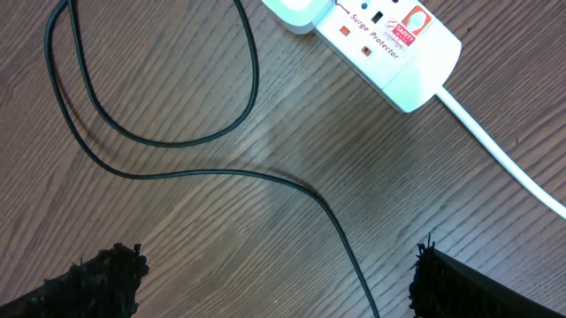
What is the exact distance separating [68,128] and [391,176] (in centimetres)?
32.1

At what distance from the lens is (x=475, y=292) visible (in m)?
0.068

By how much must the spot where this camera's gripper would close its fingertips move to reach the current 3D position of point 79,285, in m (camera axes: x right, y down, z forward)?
(-0.047, -0.005, -0.028)

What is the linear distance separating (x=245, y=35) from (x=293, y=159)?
118mm

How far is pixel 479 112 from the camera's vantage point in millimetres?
238

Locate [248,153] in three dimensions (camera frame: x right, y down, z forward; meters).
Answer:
(-0.030, -0.004, 0.271)

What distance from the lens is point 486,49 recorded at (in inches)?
9.03

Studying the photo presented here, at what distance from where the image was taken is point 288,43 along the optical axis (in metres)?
0.249

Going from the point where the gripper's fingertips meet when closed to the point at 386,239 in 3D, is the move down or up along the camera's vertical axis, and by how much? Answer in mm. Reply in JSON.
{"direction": "down", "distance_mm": 43}

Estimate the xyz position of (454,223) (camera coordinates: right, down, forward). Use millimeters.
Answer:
(157, 60, 258)

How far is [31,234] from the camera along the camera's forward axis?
12.58 inches

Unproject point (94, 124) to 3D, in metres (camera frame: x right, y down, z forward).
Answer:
(-0.187, -0.034, 0.286)

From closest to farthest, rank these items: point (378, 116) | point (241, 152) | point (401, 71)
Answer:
point (401, 71), point (378, 116), point (241, 152)

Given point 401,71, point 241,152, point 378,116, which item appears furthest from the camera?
point 241,152

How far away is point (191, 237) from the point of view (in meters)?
0.294

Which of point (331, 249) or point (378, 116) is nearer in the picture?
point (378, 116)

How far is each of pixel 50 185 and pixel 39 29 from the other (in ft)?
0.519

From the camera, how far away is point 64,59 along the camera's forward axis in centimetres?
27.8

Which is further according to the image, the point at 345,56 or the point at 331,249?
the point at 331,249

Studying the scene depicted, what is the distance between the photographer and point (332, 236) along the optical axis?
0.901ft

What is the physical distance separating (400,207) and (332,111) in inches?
4.22

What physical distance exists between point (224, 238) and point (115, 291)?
8.41 inches

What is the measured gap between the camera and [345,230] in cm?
27.2

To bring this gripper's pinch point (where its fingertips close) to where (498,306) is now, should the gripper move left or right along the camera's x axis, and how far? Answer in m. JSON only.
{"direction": "right", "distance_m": 0.047}

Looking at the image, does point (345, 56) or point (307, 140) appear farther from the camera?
point (307, 140)

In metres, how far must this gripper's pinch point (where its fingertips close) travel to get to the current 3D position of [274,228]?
0.190

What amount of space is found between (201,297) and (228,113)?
19.9 cm
